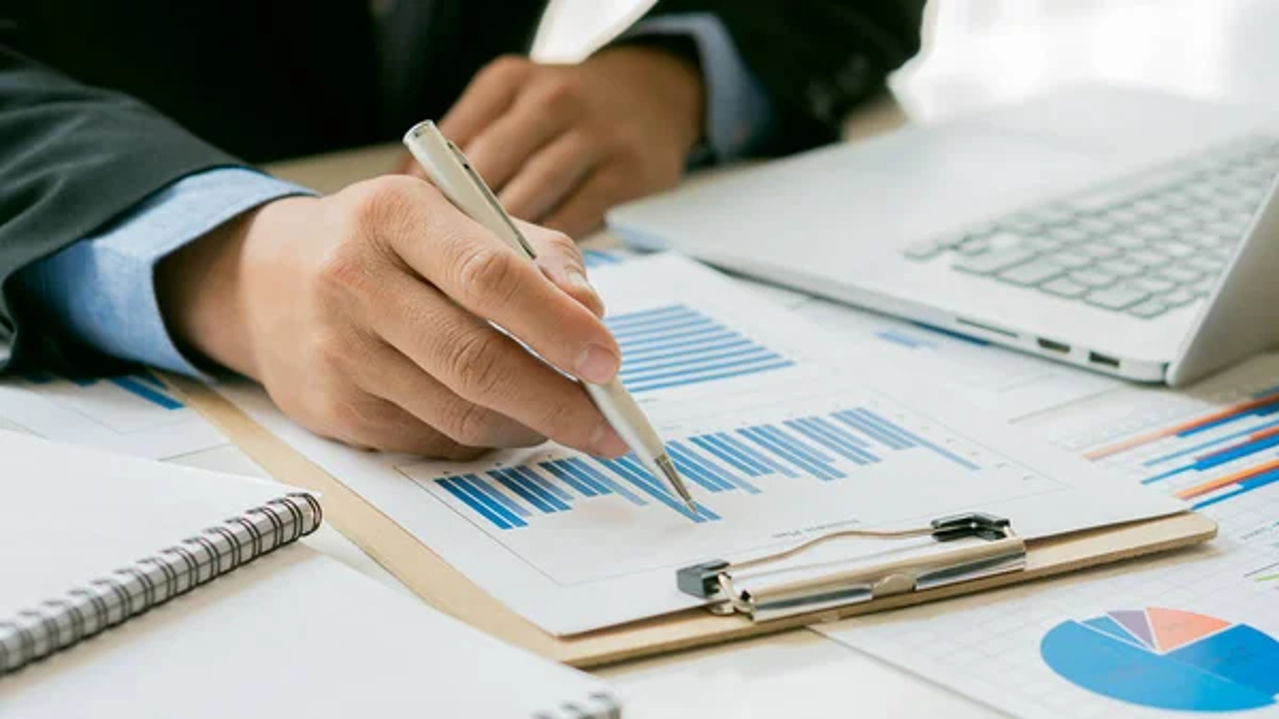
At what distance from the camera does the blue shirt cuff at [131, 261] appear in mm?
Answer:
734
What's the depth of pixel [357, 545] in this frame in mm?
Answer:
618
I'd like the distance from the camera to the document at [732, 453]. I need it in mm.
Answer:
667
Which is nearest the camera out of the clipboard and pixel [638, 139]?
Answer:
clipboard
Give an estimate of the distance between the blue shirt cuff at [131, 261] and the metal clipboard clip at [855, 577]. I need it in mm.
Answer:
277
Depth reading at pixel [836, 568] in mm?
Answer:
588
